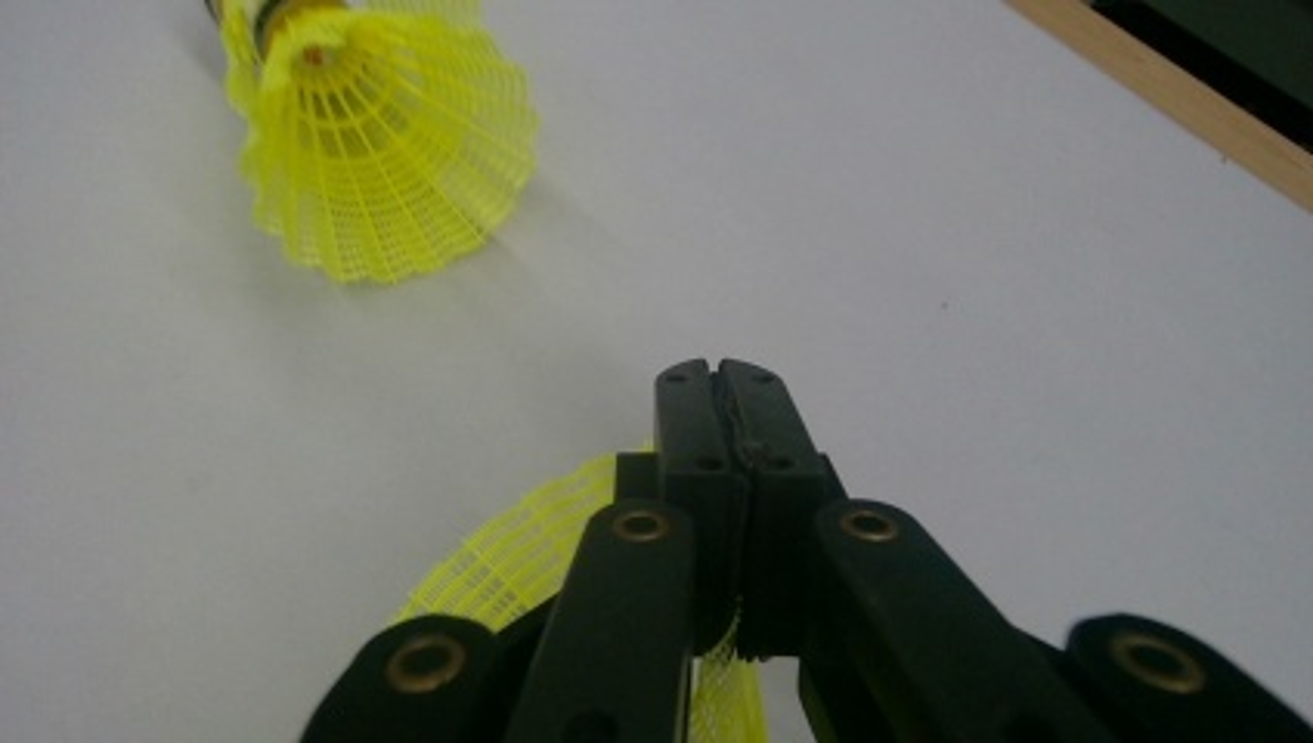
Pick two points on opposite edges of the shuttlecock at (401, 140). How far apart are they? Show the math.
Physical size: about 6.4 cm
Opposite edges: (249, 140), (534, 140)
Size in the image = 534 - 249 = 285 px
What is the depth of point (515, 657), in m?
0.06
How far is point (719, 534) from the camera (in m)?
0.08
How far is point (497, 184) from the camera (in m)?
0.18
